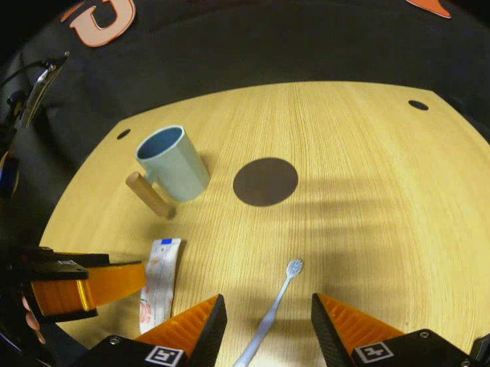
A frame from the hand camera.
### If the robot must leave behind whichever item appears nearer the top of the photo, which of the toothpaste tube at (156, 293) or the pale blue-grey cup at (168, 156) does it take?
The toothpaste tube

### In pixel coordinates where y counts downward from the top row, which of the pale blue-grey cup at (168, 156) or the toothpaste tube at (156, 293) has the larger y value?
The toothpaste tube

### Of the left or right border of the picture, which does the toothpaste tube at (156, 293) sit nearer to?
Left

